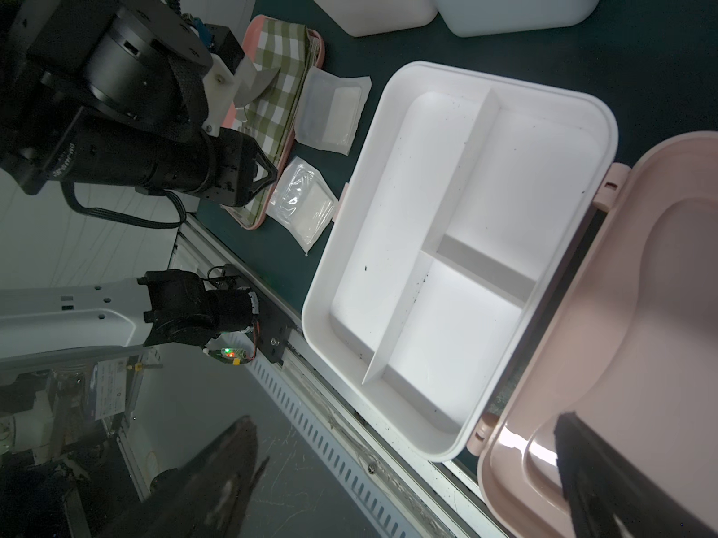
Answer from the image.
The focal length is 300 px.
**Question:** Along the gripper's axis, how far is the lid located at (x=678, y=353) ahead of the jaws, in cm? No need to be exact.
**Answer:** 6 cm ahead.

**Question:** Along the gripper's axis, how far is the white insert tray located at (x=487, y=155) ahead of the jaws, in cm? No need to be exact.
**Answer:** 15 cm ahead.

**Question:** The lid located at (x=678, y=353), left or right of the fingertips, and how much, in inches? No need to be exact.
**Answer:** Maybe 6 in right.

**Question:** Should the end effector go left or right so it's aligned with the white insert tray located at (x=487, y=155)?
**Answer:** Right, as far as I can tell.

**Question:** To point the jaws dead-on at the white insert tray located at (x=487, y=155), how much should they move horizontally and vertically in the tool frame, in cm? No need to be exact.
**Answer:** It's 6 cm right and 6 cm up.

